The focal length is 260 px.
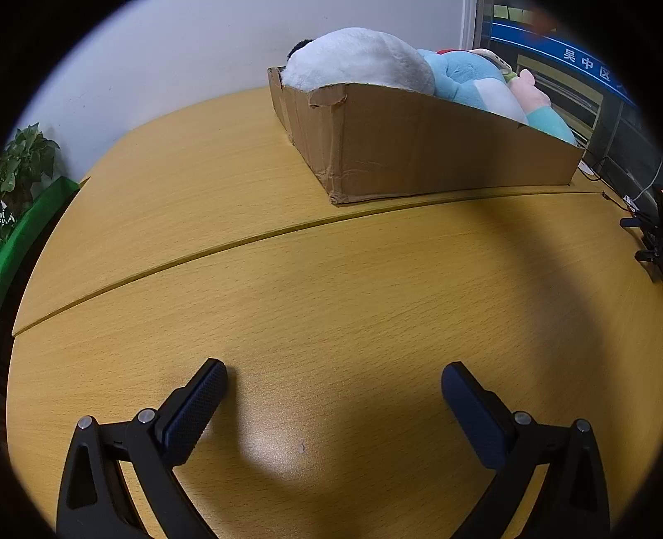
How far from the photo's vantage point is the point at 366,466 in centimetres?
9.3

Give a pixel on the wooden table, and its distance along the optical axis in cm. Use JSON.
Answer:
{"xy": [290, 290], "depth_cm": 14.8}

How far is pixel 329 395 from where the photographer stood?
11.4 cm

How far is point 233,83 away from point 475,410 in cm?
85.3

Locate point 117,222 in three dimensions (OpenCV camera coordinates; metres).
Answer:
(-0.239, -0.071, 0.203)

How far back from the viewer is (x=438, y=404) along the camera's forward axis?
0.109 meters

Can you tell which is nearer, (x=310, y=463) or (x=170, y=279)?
(x=310, y=463)

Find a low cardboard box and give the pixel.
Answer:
(414, 154)

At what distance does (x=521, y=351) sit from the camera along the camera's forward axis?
12.2 centimetres

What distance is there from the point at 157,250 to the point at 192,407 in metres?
0.151

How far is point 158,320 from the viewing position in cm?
13.5

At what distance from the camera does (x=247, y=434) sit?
0.101 meters

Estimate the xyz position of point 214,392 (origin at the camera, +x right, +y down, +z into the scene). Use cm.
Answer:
(-5.1, 4.6, 9.6)

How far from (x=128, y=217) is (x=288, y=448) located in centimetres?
27.1

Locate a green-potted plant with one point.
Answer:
(25, 166)

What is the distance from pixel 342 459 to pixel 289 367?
0.052 m

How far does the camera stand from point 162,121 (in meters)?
0.453

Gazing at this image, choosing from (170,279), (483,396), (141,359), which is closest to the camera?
(483,396)

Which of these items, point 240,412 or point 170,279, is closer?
point 240,412

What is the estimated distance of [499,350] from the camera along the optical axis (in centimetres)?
12.3
